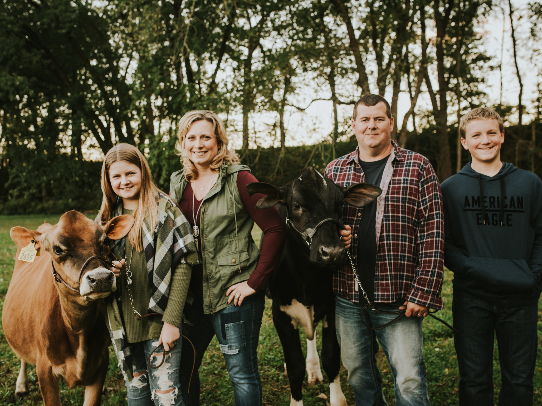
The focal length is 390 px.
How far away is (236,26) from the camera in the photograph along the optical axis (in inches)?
678

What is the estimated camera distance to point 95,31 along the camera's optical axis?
1997cm

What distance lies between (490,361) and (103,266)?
2.72m

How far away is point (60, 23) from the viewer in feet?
60.2

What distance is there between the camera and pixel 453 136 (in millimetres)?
22241

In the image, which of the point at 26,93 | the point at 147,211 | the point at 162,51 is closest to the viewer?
the point at 147,211

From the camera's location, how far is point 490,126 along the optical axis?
2794 mm

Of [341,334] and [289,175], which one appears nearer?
[341,334]

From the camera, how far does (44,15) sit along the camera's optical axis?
59.0ft

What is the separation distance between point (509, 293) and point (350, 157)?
1415 mm

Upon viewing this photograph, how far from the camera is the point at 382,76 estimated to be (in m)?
13.2

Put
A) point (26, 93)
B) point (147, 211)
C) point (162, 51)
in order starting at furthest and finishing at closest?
1. point (26, 93)
2. point (162, 51)
3. point (147, 211)

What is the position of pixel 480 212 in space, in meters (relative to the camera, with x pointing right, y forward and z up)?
(1.46, 2.77, -0.07)

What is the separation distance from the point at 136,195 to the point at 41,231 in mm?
1609

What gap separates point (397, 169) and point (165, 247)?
1646 mm

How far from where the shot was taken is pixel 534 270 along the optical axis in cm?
262

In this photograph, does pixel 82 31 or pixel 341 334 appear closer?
pixel 341 334

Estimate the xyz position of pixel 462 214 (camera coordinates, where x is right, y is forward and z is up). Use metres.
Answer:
(1.36, 2.82, -0.08)

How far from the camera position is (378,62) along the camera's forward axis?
50.6ft

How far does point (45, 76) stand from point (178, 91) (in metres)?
9.95

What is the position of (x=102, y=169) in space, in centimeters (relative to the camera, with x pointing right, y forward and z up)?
(-118, 268, 23)

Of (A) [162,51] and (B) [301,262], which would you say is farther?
(A) [162,51]

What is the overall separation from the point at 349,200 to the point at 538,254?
1306mm
